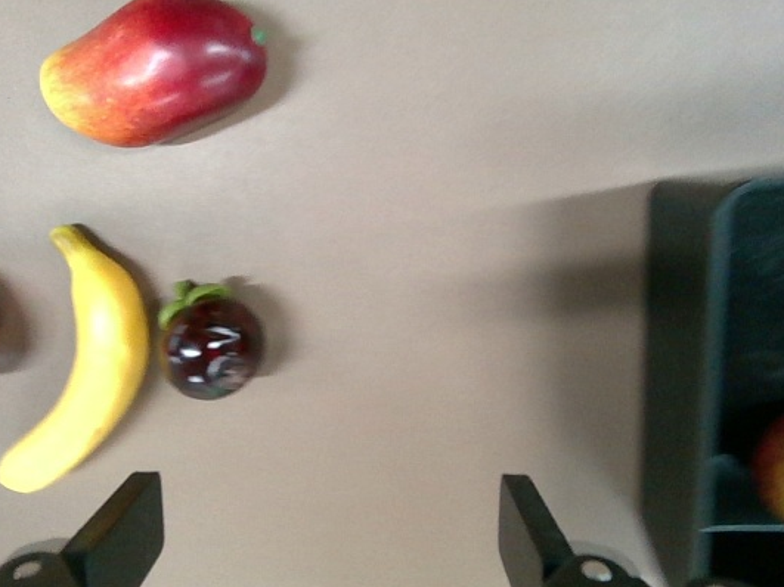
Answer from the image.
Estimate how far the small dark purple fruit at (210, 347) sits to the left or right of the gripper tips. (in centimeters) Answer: left 7.6
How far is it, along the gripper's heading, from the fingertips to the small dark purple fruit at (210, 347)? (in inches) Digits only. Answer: 6.0
